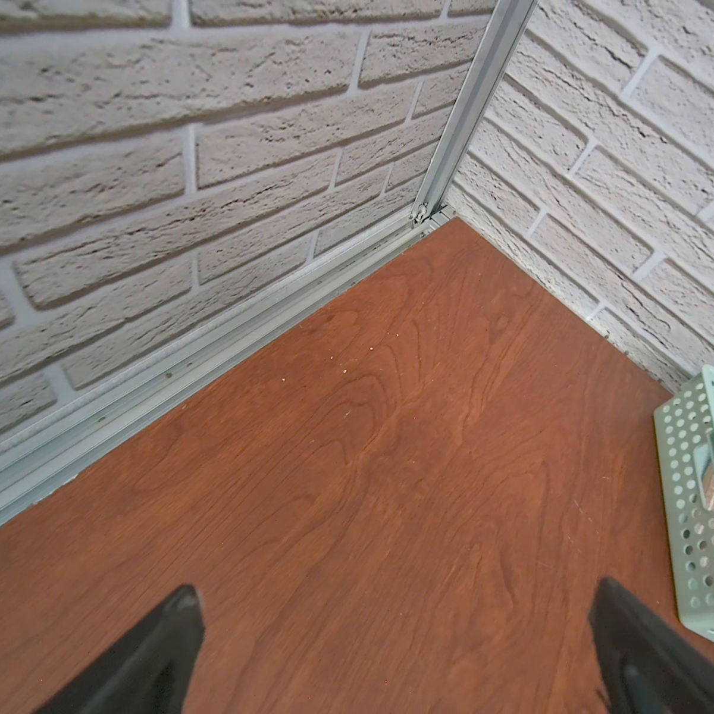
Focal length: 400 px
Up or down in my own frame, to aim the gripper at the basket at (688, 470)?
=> Down
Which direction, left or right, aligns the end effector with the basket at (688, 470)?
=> Right
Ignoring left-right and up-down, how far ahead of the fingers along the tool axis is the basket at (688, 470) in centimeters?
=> About 25.4 cm
